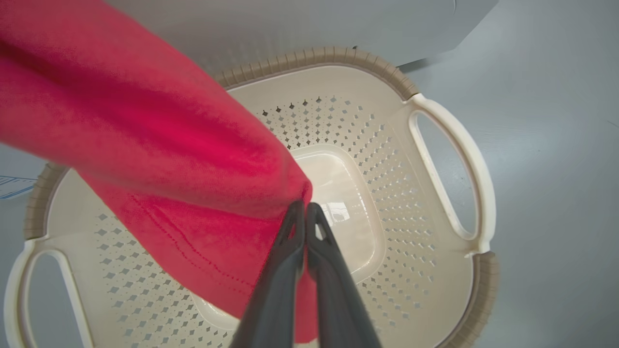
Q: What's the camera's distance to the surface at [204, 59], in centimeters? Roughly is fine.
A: Depth: 17cm.
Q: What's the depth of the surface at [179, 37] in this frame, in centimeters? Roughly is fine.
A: That's 15cm.
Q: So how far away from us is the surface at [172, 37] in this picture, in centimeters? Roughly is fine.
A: Somewhere near 15cm.
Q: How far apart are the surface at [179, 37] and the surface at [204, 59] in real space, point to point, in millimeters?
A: Straight line: 23mm.
